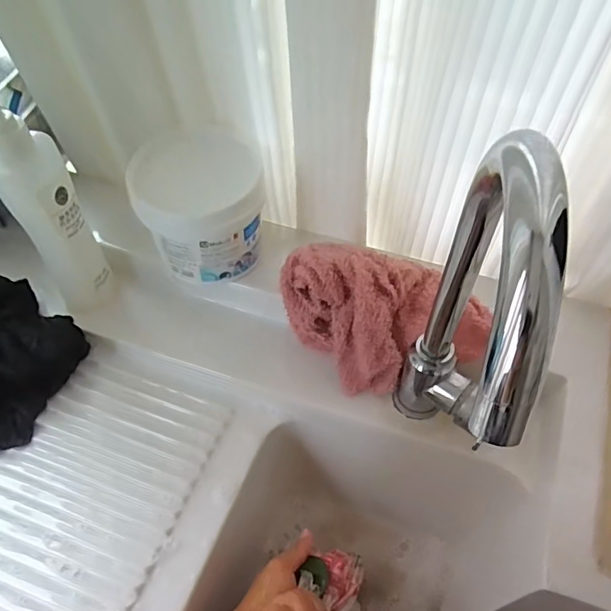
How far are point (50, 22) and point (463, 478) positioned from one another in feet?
1.843

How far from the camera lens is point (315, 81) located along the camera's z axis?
426mm

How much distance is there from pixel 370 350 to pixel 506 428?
0.269m

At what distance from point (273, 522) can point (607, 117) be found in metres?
0.517

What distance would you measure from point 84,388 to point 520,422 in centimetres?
46.0

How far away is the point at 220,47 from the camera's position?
45.3cm

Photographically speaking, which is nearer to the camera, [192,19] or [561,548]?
[561,548]

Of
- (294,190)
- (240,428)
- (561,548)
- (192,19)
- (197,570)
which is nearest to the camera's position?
(561,548)

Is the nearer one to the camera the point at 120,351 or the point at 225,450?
the point at 225,450

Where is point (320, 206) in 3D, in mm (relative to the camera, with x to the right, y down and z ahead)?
(17, -98, 546)

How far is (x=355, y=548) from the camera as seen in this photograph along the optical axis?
548mm

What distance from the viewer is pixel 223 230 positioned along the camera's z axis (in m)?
0.476

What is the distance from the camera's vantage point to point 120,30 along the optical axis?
47.4cm

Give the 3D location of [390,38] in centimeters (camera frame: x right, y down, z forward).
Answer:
(7.2, -21.6, 45.8)

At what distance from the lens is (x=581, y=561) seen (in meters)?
0.351

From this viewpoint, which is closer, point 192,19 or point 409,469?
point 192,19

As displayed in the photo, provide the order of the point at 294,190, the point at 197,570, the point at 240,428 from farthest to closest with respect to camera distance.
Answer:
the point at 294,190
the point at 240,428
the point at 197,570

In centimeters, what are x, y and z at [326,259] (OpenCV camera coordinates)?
(1.9, -3.6, 45.1)

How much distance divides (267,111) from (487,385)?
1.197 ft

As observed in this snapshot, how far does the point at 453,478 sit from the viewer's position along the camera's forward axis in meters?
0.476

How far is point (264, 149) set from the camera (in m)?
0.511

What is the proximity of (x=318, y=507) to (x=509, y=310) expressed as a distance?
472 mm

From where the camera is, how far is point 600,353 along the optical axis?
1.567 ft
